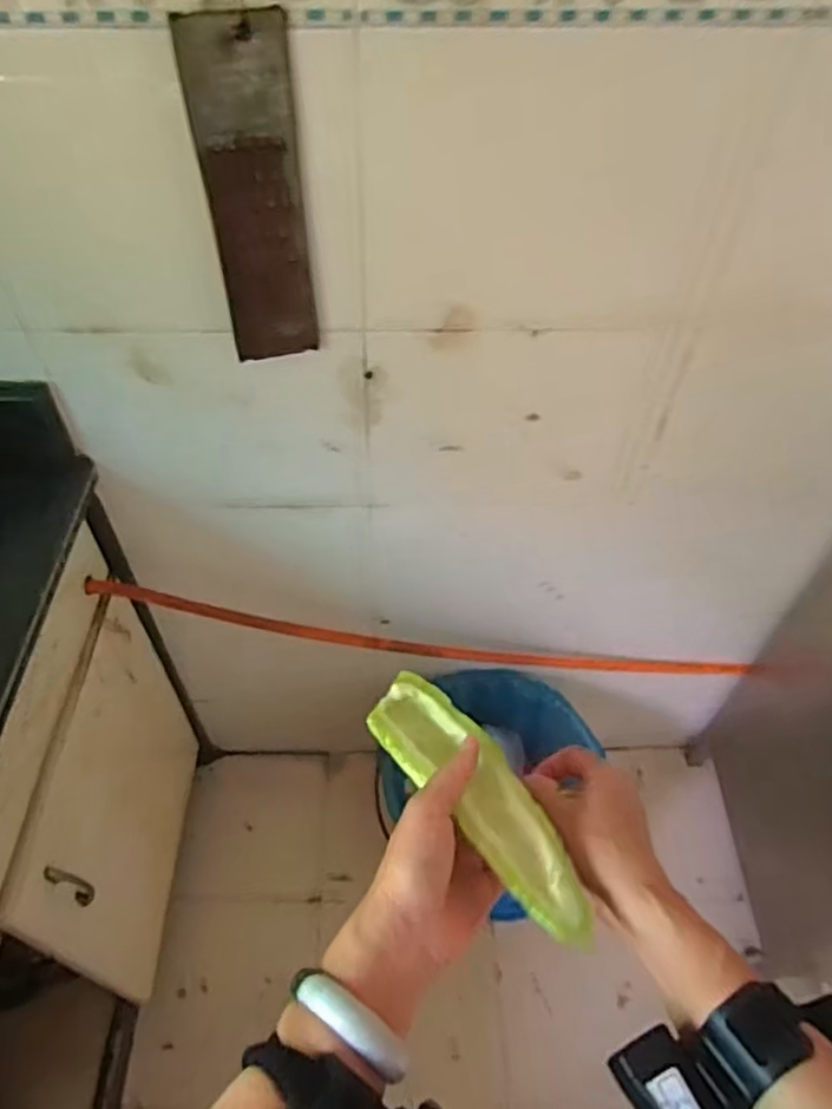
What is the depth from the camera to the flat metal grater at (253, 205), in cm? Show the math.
Opposite edges: (224, 11), (260, 361)
True span parallel to the image plane ≈ 30.0 cm
Span in the image = √((260 - 224)² + (361 - 11)²) = 352 px
Focal length ≈ 720 px
Depth = focal length · true span / span in the image = 720 · 30.0 / 352 = 61.4 cm
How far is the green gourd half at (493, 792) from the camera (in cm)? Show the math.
Opposite edges: (381, 696), (594, 931)
True span parallel to the image plane ≈ 19.4 cm
Span in the image = √((594 - 381)² + (931 - 696)²) = 317 px
Depth = focal length · true span / span in the image = 720 · 19.4 / 317 = 44.1 cm
